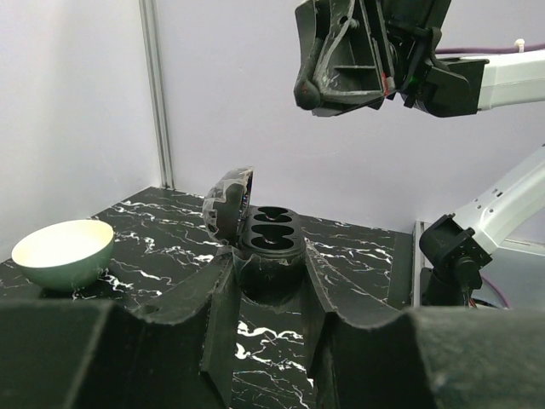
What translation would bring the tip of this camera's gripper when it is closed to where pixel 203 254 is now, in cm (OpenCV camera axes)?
(-14.1, 7.5, 52.5)

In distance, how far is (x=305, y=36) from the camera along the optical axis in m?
0.282

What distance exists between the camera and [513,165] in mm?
695

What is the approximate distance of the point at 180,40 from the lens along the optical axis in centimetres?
84.9

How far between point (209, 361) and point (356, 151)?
791 mm

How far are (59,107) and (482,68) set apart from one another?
29.73 inches

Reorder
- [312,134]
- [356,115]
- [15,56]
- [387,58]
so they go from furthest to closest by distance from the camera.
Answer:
[312,134]
[356,115]
[15,56]
[387,58]

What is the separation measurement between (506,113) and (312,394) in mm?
785

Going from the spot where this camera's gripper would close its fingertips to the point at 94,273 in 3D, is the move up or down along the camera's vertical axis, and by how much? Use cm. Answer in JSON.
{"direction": "down", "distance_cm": 9.3}

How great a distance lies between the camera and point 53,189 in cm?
71.3

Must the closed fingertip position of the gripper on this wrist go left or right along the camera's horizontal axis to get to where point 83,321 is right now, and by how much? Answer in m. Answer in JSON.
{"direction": "left", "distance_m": 0.017}

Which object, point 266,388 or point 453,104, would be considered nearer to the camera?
point 453,104

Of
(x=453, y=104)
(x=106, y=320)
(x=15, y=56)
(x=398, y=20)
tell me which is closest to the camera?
(x=106, y=320)

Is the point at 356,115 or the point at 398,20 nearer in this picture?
the point at 398,20

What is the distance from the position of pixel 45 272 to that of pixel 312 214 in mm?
616

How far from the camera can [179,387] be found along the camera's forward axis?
0.051 m

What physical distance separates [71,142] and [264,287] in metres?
0.779

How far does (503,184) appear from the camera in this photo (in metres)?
0.441

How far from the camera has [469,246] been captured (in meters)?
0.445

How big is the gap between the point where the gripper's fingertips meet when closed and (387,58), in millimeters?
219

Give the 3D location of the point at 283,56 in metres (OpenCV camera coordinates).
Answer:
(0.024, -0.353, 0.773)

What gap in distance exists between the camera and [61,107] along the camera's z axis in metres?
0.692

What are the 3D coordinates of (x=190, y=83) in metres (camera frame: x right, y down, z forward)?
(-0.224, -0.334, 0.887)

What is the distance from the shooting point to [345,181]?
842 mm

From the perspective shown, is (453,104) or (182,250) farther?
(182,250)

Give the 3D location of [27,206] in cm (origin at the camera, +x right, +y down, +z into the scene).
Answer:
(-50.0, -0.2, 66.7)

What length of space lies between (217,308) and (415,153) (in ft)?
2.539
